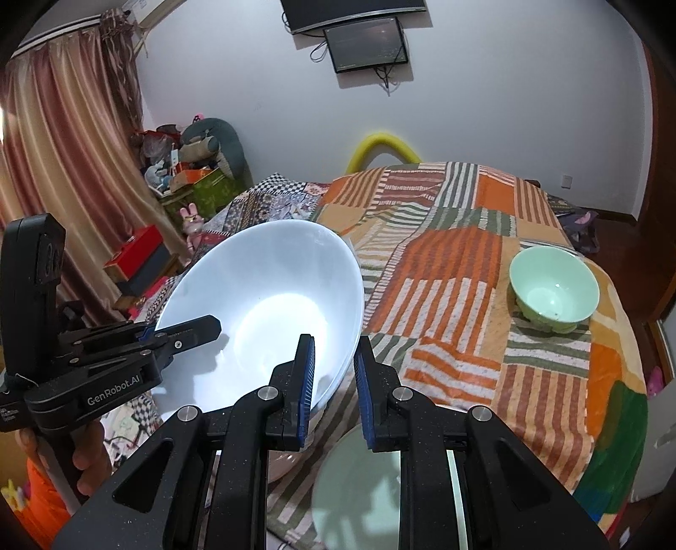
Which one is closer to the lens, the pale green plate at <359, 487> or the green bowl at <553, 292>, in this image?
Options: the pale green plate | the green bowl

the pale green plate

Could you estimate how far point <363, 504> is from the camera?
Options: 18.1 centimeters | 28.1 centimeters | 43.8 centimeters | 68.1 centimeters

18.1 centimeters

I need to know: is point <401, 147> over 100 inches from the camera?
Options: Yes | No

No

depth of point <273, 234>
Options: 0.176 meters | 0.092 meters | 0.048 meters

0.176 meters

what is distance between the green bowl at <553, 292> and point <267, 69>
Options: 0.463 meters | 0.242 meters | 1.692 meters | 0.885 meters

1.692 meters

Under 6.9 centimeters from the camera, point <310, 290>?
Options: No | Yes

No

